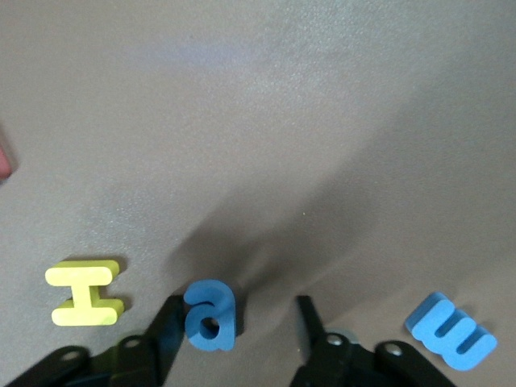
(1) width check, the small blue letter near x=210, y=297 vs 4 cm: is it wider
(Y/N)
Solution: N
(2) Tell me how long the small blue letter near x=210, y=297 is, end to end. (in cm)
Solution: Around 3.5 cm, longest side.
